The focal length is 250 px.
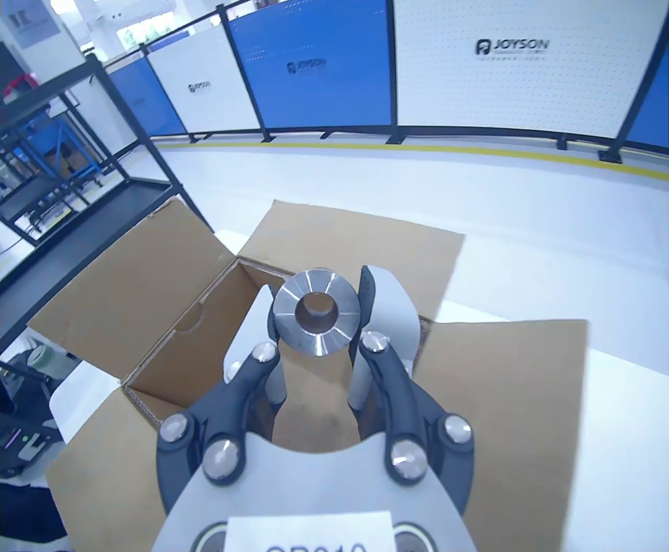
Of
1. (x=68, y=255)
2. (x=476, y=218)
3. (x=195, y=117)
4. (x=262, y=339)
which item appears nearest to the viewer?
(x=262, y=339)

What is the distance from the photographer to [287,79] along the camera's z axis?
7.101 ft

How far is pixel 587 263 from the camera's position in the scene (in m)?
1.053

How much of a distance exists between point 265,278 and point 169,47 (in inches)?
137.45

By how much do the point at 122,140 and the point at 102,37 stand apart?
4.522 feet

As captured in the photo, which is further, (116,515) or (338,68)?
(338,68)

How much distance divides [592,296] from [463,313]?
1.050 meters

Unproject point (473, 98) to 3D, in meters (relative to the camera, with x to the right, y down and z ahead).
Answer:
(1.055, -1.286, 1.629)

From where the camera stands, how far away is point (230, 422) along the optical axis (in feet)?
0.209

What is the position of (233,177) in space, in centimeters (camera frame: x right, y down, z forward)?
(-85.1, -96.8, 233.7)

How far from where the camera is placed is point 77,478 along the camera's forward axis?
9.29 inches

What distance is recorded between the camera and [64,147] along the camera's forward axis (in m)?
2.682

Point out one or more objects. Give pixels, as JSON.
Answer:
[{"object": "shiny silver metal ring", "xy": [292, 300]}]

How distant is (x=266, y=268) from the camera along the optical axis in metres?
0.373

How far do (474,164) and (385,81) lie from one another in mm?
939

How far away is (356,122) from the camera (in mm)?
2179

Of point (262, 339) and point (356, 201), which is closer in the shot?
point (262, 339)

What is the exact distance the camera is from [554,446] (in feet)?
0.435
